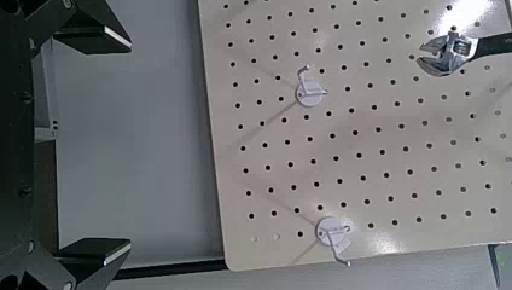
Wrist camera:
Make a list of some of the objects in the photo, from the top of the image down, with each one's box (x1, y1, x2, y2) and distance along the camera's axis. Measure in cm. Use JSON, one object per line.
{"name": "white pegboard", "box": [199, 0, 512, 271], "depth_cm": 33.8}
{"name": "white hook", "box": [296, 65, 328, 108], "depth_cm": 33.8}
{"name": "white hook", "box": [316, 216, 351, 266], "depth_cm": 31.9}

